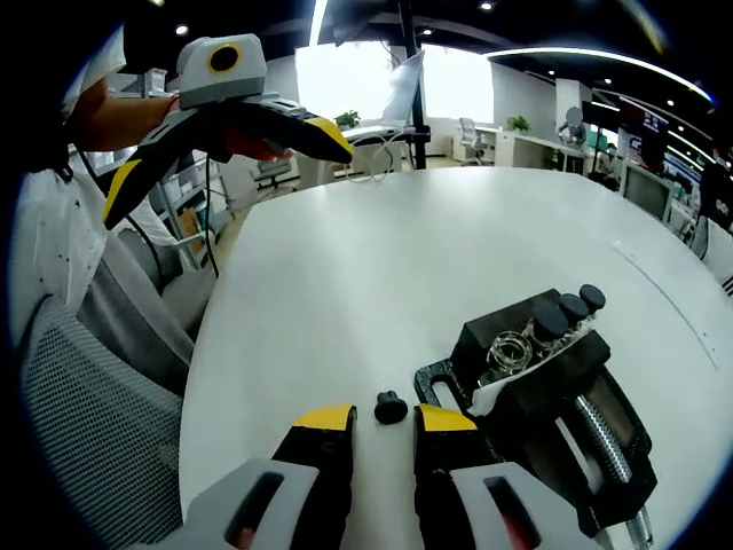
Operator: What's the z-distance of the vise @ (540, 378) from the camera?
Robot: about 90 mm
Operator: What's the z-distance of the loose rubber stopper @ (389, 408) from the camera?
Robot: about 123 mm
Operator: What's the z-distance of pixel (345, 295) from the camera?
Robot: about 218 mm
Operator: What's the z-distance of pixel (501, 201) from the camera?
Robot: about 376 mm
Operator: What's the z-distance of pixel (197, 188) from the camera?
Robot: about 1719 mm
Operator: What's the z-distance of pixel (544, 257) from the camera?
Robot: about 239 mm
